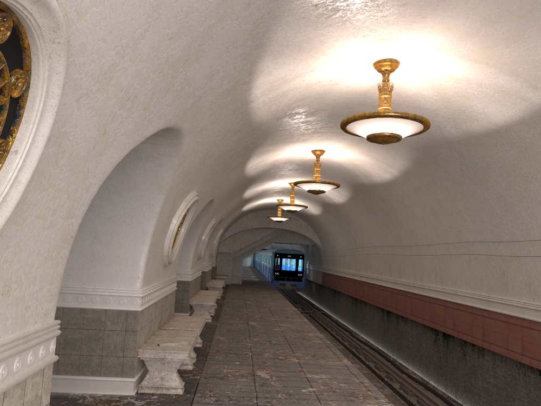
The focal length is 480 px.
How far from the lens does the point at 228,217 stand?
18127mm

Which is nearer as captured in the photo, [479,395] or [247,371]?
[247,371]

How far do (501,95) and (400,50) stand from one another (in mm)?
1373

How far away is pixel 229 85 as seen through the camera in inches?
181

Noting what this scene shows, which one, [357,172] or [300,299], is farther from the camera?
[300,299]

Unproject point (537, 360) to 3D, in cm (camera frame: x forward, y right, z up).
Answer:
(699, 390, -230)

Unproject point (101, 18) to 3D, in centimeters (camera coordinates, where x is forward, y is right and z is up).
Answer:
(217, -77, 83)

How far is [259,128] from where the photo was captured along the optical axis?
7.25 meters

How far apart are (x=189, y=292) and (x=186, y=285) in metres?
0.18

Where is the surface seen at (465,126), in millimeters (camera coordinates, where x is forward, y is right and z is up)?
(6660, 2705, 1060)

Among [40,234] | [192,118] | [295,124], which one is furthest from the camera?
[295,124]

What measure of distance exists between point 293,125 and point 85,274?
13.2 feet

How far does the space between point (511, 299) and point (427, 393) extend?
2826 millimetres

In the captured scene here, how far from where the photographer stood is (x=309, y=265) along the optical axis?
29.8m

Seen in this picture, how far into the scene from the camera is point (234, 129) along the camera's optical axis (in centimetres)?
636

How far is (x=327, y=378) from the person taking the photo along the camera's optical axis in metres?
6.93

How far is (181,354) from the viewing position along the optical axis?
579cm

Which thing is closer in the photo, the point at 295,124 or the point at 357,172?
the point at 295,124

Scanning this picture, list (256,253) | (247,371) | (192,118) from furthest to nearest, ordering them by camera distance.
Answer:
1. (256,253)
2. (247,371)
3. (192,118)

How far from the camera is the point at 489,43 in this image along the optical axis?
473cm

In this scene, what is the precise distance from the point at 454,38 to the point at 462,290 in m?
6.04

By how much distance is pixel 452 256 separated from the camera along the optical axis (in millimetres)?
9761

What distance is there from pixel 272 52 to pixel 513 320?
236 inches
